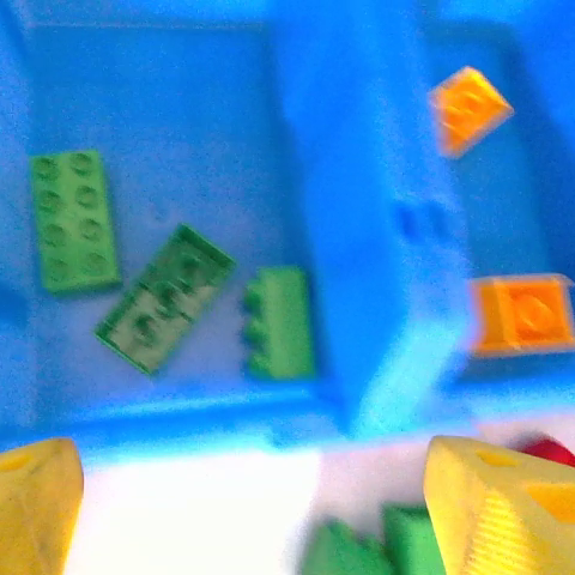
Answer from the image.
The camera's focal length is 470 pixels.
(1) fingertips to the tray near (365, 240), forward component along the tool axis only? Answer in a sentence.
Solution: The approach-axis offset between the TCP and the tray near (365, 240) is 2.9in.
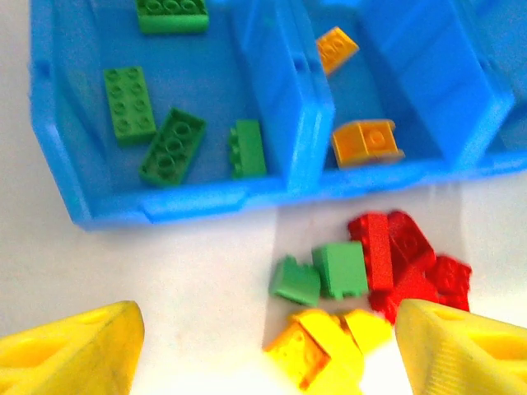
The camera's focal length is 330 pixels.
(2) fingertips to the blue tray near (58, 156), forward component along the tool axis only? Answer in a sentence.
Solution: The approach-axis offset between the TCP and the blue tray near (58, 156) is 3.6in.
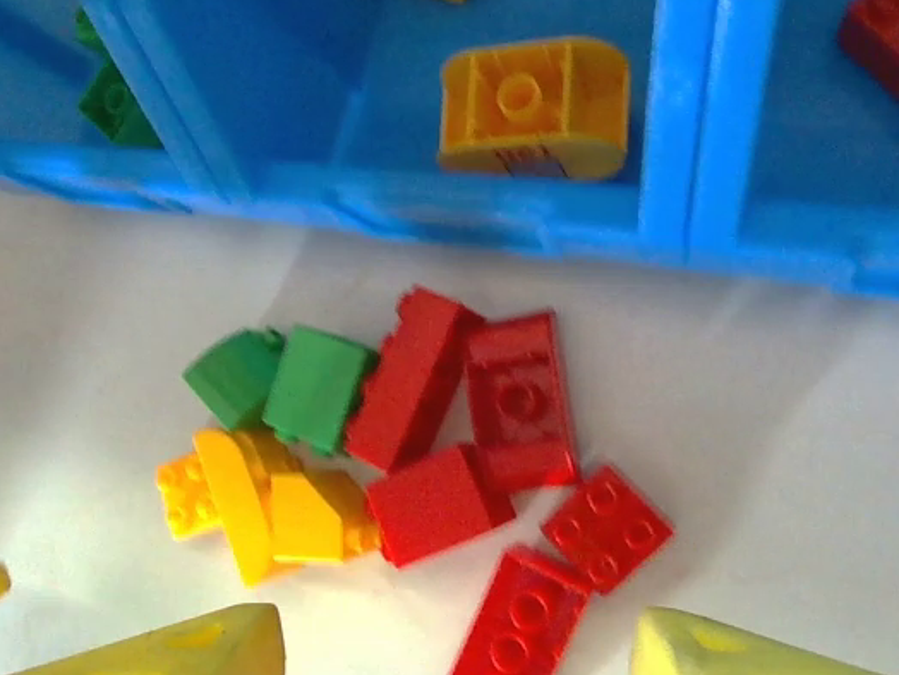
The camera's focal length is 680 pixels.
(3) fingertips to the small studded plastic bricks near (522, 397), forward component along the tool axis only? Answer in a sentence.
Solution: The approach-axis offset between the TCP and the small studded plastic bricks near (522, 397) is 5.4in.
